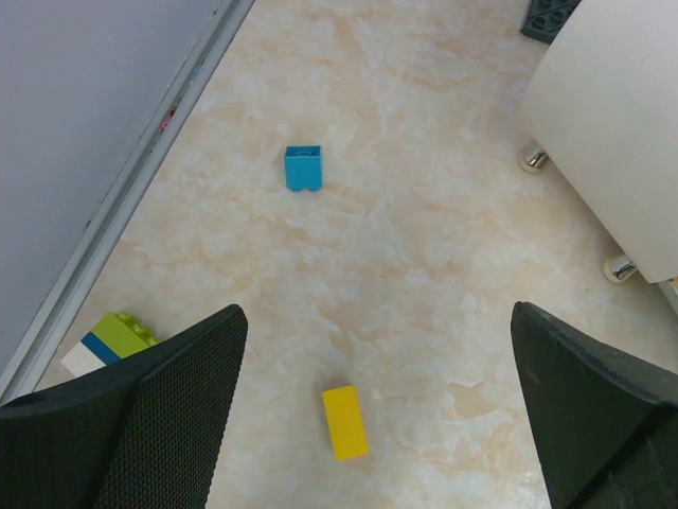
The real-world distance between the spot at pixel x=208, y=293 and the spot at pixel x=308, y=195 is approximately 0.120 m.
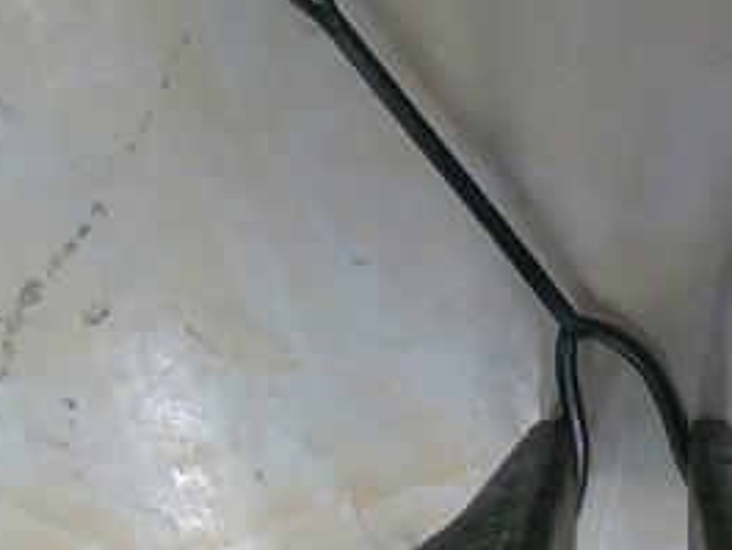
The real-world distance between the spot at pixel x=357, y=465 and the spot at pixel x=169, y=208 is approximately 0.042 m.
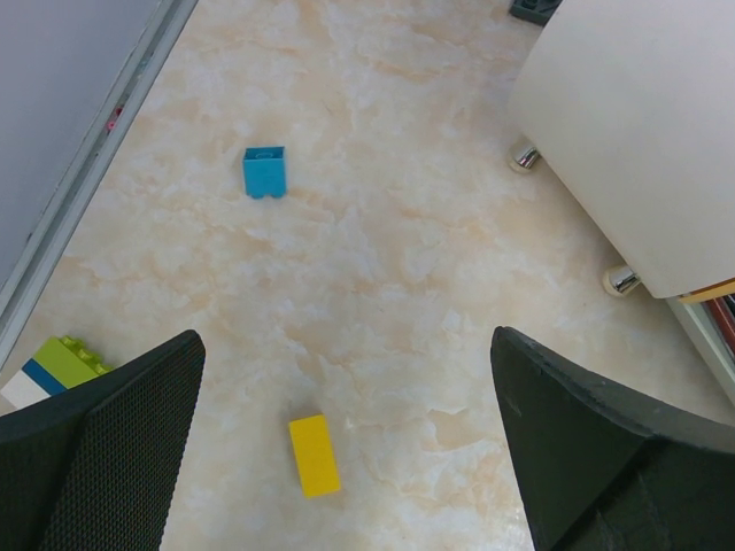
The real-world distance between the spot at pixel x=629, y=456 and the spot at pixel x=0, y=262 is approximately 0.468 m.
